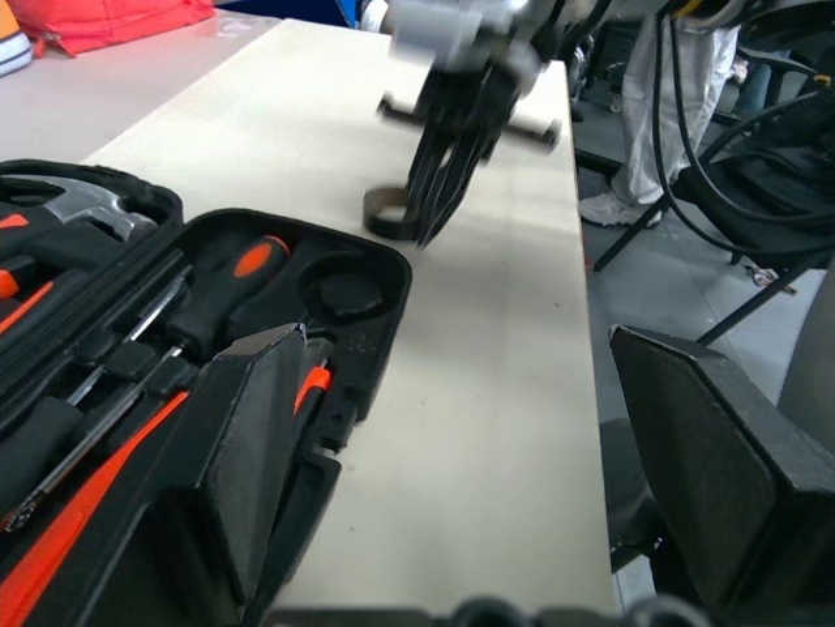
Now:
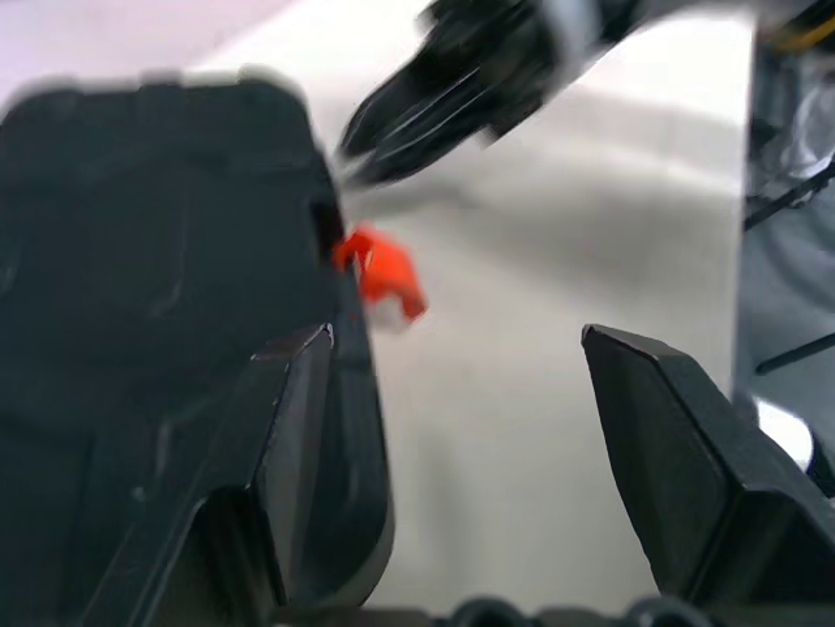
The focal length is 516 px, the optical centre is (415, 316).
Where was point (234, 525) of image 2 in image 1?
on the gripper
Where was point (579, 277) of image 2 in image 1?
[447, 348]
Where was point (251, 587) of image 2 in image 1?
on the gripper
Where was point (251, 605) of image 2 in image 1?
on the gripper
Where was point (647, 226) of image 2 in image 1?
[503, 285]
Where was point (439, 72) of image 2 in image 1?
moved
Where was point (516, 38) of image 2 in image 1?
moved
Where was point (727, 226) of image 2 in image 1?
[573, 272]
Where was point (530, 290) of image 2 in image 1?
[400, 371]
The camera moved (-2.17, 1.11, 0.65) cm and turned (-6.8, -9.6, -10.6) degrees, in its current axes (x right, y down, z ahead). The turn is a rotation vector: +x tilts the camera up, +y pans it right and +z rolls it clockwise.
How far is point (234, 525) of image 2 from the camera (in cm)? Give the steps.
In image 1: it moves with the camera, so can't triangulate
Depth ~ 6.2 cm
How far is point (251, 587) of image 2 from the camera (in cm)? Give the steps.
In image 1: it moves with the camera, so can't triangulate
Depth ~ 6.5 cm
